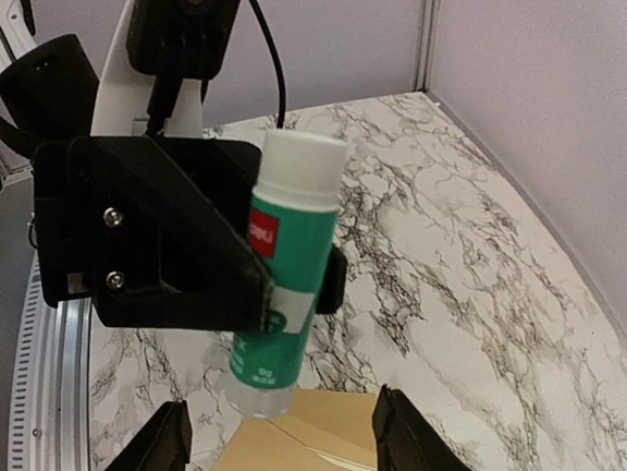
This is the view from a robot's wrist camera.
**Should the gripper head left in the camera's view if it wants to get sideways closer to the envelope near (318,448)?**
No.

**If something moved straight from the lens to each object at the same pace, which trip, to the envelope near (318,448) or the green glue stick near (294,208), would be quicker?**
The green glue stick.

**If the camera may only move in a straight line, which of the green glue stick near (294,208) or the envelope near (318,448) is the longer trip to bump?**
The envelope.

